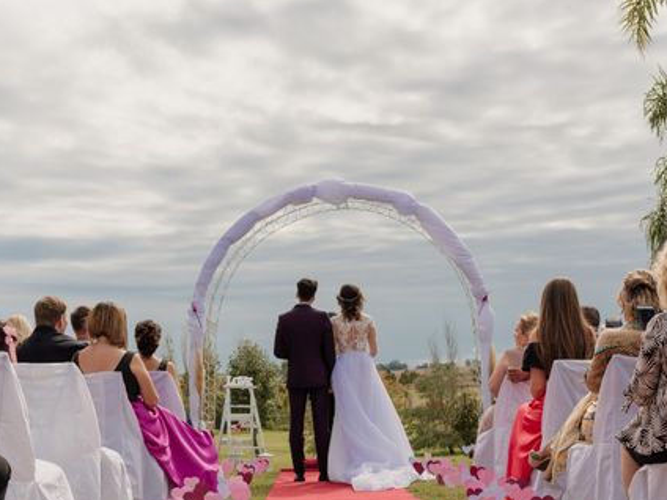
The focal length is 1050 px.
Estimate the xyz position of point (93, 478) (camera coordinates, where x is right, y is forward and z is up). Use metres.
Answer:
(-1.39, 6.01, -1.33)

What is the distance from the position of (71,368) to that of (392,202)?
727 cm

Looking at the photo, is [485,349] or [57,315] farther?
[485,349]

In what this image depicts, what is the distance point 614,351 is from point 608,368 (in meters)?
0.16

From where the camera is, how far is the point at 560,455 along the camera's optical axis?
6419 mm

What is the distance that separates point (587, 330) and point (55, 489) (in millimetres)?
3670

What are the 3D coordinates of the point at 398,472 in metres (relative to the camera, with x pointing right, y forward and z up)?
(0.63, 10.22, -2.16)

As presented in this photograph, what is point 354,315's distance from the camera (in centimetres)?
1094

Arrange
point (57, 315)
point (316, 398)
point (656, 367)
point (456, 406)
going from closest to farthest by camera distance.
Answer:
1. point (656, 367)
2. point (57, 315)
3. point (316, 398)
4. point (456, 406)

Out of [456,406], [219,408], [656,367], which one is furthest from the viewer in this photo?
[219,408]

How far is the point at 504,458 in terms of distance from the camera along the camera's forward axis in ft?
27.9

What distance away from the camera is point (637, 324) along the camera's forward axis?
605 centimetres

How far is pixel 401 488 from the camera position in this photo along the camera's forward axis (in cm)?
980

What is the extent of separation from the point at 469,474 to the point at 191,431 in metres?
2.40

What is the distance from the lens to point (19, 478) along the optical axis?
486cm

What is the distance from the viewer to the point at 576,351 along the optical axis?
7037 millimetres

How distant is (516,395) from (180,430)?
268 cm

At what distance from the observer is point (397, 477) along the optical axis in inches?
396

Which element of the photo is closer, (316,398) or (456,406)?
(316,398)

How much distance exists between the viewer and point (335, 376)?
1090cm

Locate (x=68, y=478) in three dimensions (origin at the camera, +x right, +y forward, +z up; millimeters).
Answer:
(-1524, 5943, -1317)

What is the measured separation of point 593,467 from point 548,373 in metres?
1.13

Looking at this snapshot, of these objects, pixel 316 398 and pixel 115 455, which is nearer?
pixel 115 455
